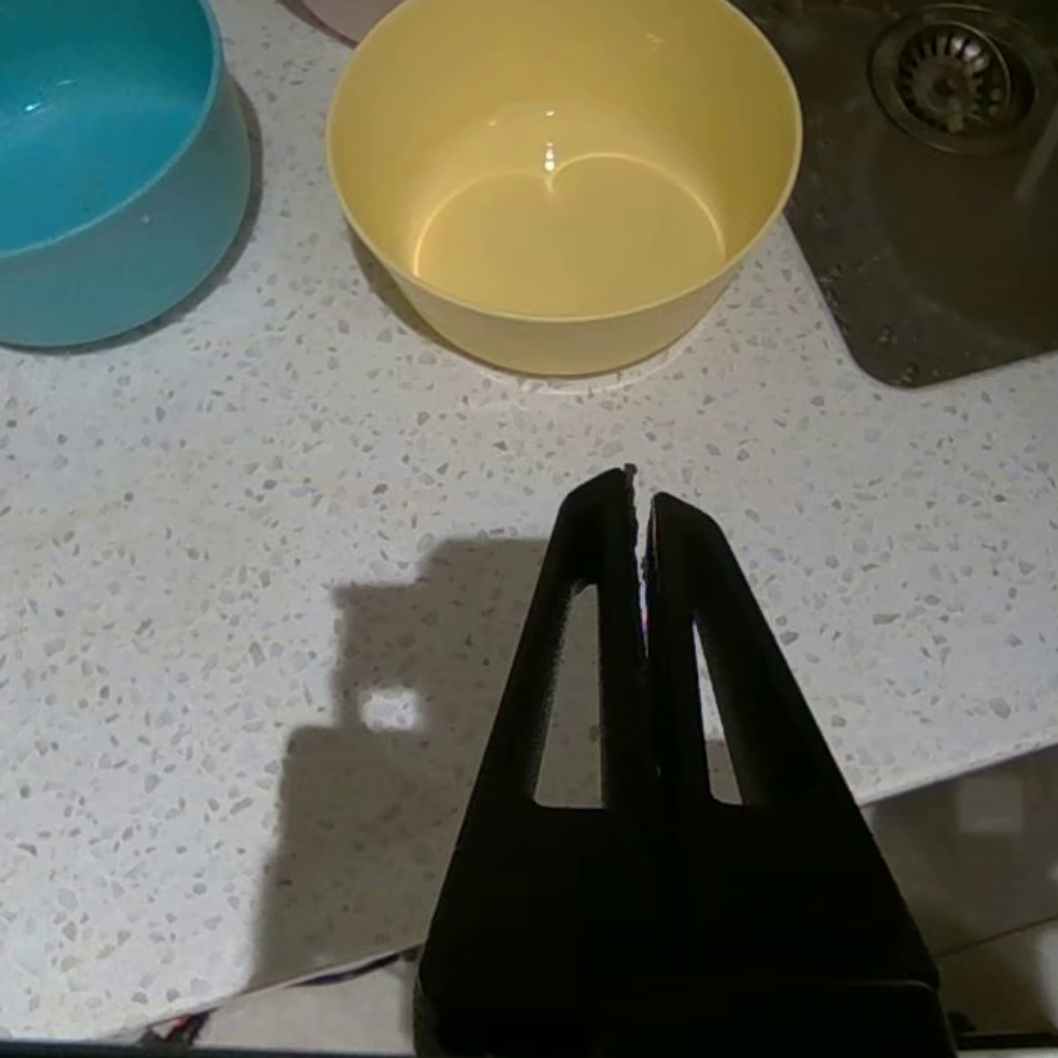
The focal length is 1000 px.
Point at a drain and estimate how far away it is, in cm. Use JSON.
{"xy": [962, 69], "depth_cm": 32.4}
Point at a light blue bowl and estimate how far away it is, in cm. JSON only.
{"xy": [11, 123], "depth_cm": 31.5}
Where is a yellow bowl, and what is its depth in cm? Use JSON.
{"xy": [567, 123], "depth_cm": 31.4}
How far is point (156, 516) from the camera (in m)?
0.28
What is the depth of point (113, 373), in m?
0.30
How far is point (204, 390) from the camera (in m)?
0.30
